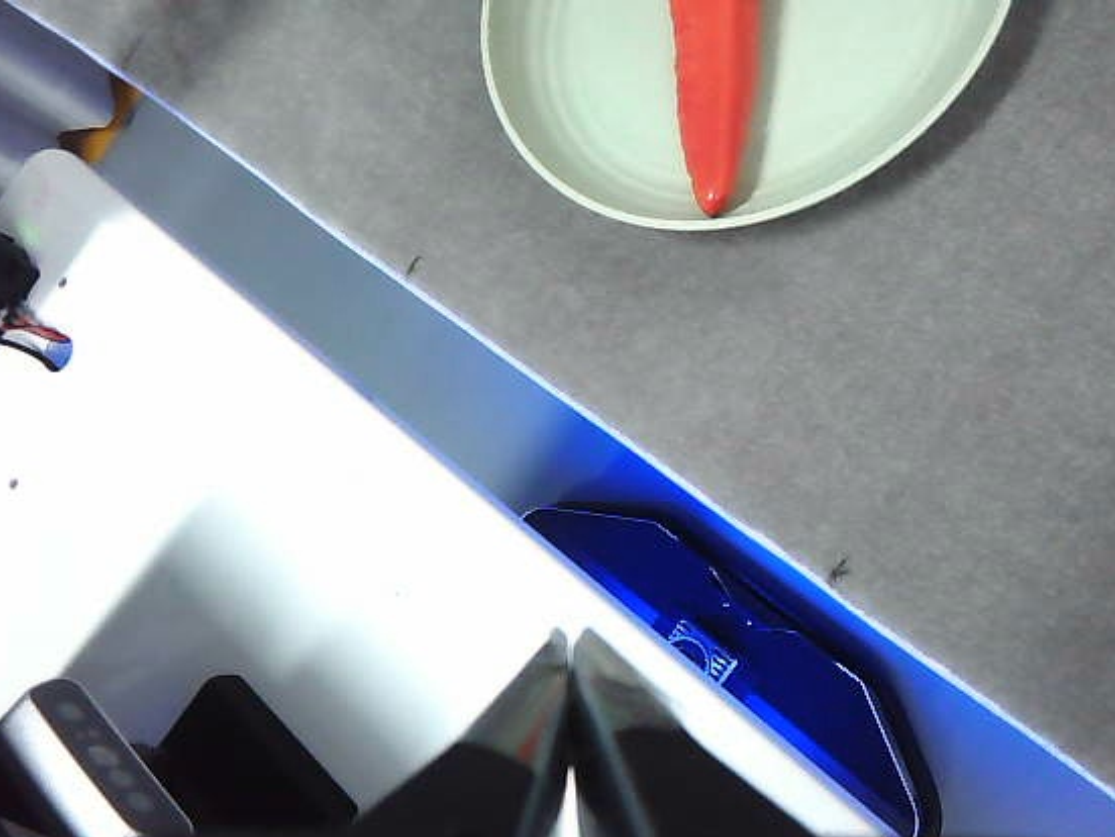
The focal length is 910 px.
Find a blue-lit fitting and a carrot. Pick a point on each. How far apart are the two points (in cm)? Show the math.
Blue-lit fitting: pixel (738, 647), depth ≈ 92.1 cm
Carrot: pixel (718, 91), depth ≈ 33.0 cm
Gap in the image plane ≈ 32.9 cm
Depth gap = 92.1 − 33.0 = 59.1 cm
Total distance = √(gap in the image plane² + depth gap²) = √(32.9² + 59.1²) = 67.6 cm
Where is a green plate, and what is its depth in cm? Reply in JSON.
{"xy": [598, 114], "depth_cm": 36.7}
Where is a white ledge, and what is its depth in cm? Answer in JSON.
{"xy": [213, 506], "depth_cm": 41.1}
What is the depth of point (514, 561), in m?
0.353
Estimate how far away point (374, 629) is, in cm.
37.2
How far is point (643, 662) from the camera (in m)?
0.331
